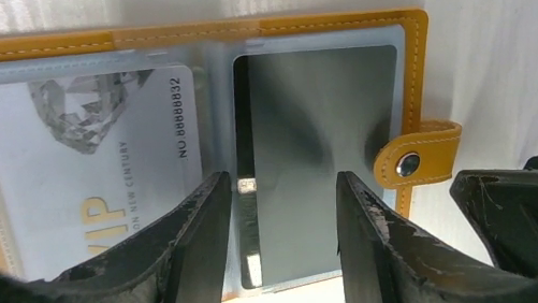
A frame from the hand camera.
- Must the end effector translate rightward to align with the thin credit card at [89, 138]?
A) No
B) Yes
- A
- The thin credit card at [89, 138] is how far from the camera?
A) 13.6 cm
B) 6.5 cm
- A
